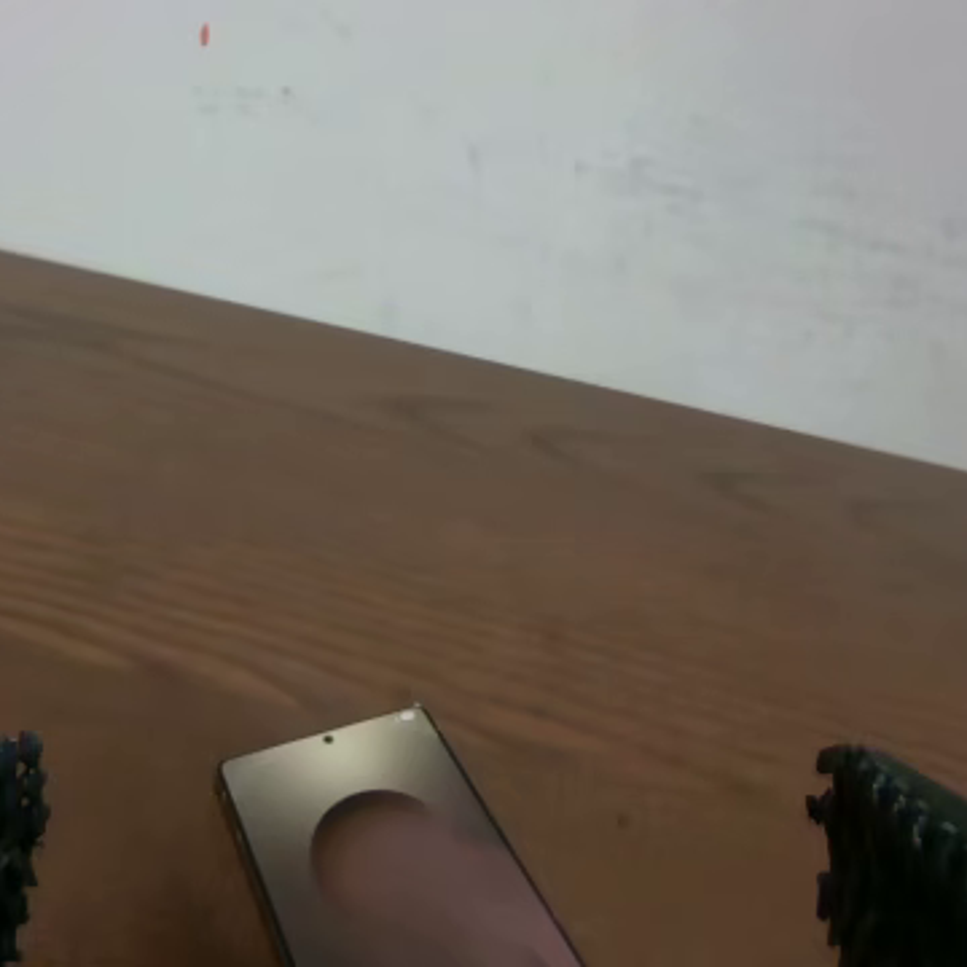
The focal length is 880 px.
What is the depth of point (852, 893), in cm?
9.0
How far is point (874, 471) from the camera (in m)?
0.60
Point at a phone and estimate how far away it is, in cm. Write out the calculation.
Pixel: (396, 887)
Opposite edges: (262, 903), (500, 835)
Size in the image = sqrt((500 - 262)^2 + (903 - 835)^2) = 248 px
True size ≈ 7.6 cm
Distance = focal length * true size / size in the image = 880 * 7.6 / 248 = 27.0 cm
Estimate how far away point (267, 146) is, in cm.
56.2
